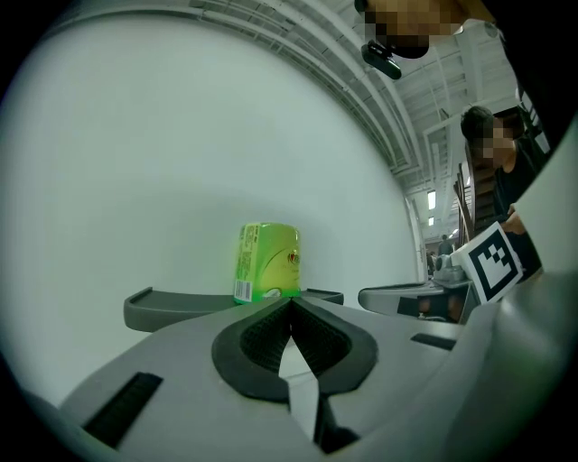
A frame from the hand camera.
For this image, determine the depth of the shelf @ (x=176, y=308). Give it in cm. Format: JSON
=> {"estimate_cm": 9.0}
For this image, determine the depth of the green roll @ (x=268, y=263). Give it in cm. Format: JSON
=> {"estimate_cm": 15.9}
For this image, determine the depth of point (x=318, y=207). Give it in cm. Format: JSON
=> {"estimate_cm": 37.2}
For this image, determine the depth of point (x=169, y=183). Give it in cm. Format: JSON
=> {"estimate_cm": 16.9}
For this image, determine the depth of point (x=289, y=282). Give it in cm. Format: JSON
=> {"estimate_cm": 16.5}
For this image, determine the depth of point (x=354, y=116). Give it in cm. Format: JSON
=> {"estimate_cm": 120.1}
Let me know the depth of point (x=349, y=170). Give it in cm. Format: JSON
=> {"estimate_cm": 59.3}
